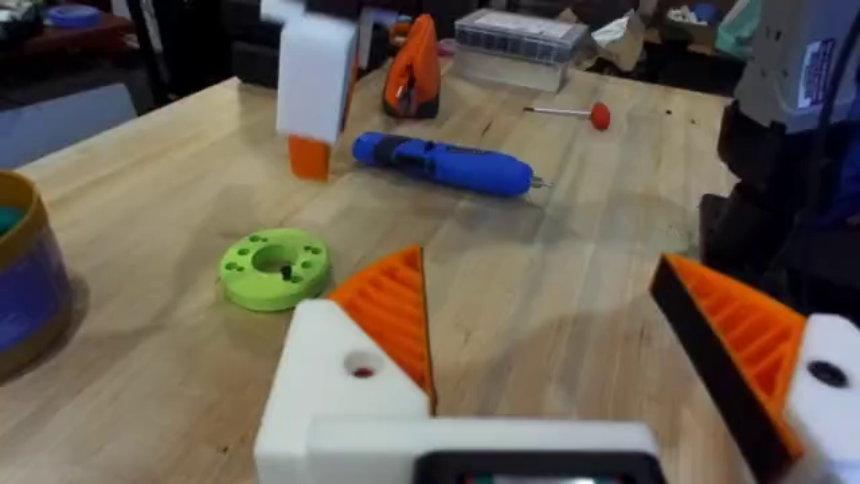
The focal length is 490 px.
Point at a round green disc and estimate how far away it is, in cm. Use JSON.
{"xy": [290, 269], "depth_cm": 38.5}
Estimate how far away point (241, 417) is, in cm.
31.2
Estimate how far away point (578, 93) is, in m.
0.820
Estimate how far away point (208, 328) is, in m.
0.370
